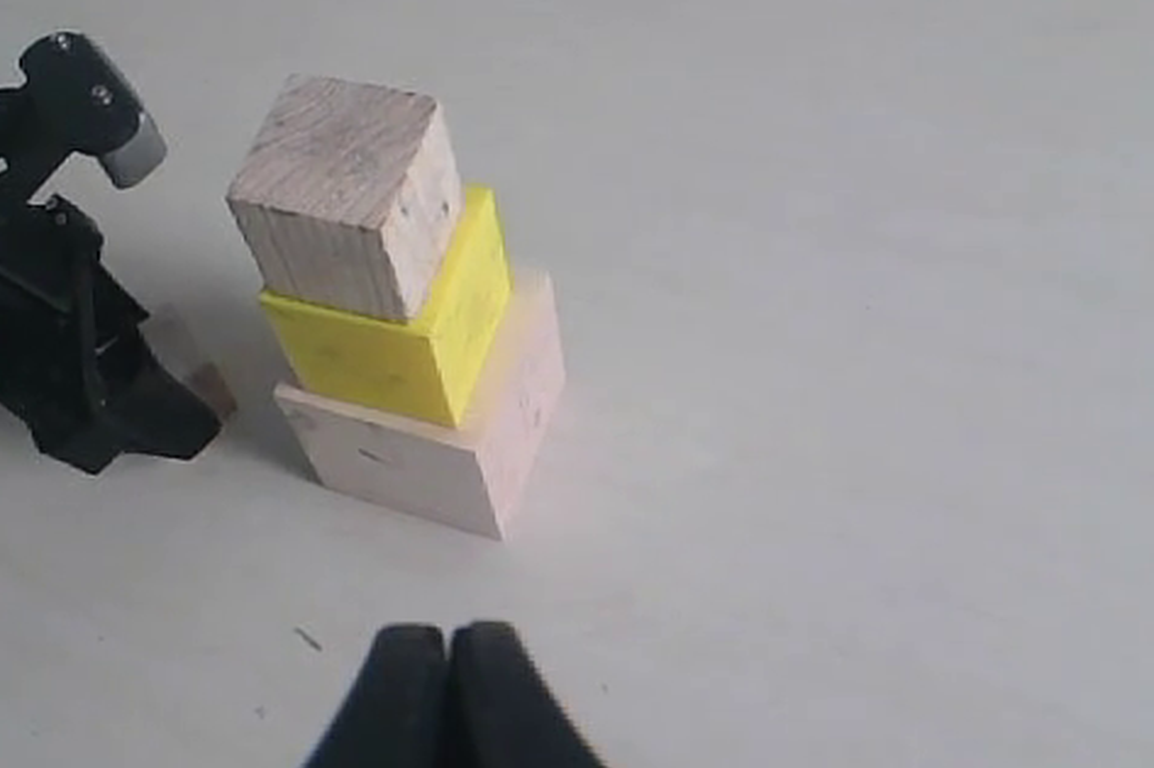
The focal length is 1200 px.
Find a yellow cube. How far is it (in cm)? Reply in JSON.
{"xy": [396, 366], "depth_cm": 38.8}
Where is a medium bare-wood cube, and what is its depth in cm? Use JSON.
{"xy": [347, 193], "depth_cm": 33.2}
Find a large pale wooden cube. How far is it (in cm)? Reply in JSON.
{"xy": [462, 476], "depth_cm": 43.5}
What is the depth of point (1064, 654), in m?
0.417
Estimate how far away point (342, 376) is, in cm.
41.0
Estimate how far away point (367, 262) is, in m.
0.341
